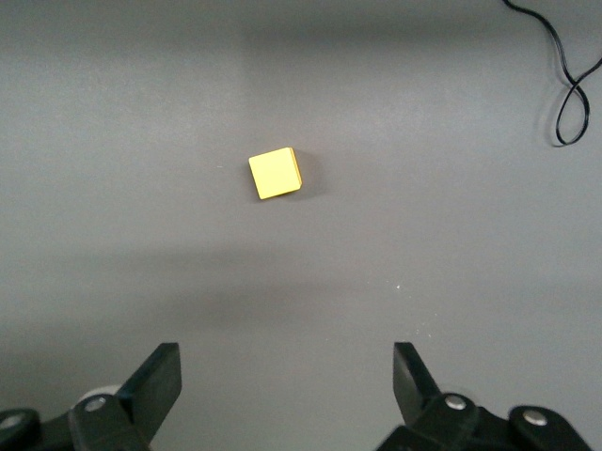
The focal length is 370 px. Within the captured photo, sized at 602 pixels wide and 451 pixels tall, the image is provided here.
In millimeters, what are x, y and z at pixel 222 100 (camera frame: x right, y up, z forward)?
(-102, 160, 457)

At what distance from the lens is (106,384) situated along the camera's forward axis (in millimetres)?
544

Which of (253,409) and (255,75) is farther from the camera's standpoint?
(253,409)

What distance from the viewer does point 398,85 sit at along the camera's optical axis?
44.8 cm

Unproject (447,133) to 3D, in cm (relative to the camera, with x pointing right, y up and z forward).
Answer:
(18.1, 11.8, 45.7)

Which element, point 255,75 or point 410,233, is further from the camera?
point 410,233

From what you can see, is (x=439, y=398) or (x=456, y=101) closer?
(x=439, y=398)

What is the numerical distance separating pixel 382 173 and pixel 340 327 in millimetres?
221

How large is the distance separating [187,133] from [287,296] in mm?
254

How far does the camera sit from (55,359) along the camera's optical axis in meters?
0.54

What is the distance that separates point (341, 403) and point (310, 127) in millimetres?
399

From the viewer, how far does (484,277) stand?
0.49 m

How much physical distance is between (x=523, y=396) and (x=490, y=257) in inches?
8.70

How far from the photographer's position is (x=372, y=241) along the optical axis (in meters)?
0.49

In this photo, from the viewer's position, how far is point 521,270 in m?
0.49

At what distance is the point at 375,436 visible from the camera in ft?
1.80

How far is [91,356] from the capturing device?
1.753 feet

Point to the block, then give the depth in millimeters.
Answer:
(276, 173), 425 millimeters
